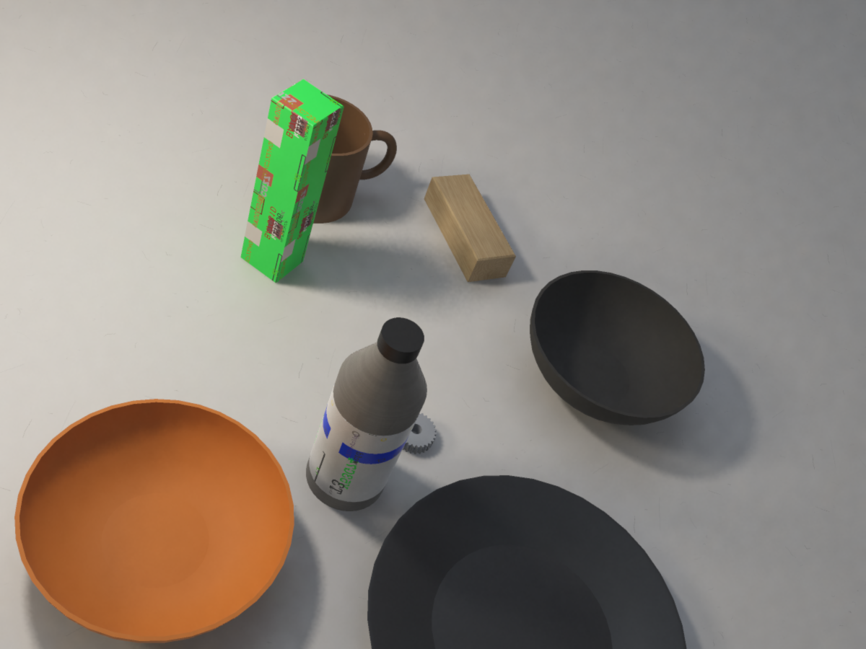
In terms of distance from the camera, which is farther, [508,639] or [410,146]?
[410,146]

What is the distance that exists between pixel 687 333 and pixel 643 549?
0.231 m

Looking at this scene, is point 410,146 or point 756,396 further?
point 410,146

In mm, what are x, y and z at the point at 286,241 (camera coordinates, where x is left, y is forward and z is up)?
(129, 877, 73)

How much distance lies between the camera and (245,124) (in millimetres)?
1042

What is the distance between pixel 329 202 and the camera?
96.2 centimetres

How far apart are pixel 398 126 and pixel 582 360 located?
1.147 feet

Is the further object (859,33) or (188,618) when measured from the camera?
(859,33)

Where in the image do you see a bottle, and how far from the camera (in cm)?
(368, 418), 69.2 cm

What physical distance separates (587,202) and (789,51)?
1.875ft

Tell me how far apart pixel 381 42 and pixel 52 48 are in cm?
37.8

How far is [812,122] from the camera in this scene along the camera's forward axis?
4.482ft

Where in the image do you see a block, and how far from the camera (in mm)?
(469, 228), 985 mm

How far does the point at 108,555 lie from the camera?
0.708 meters

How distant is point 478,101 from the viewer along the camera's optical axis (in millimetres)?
1182

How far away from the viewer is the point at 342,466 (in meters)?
0.742

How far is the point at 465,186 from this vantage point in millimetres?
1024

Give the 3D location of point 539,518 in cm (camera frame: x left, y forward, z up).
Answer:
(-8.8, 81.9, -15.9)

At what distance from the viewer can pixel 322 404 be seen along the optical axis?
0.845 m
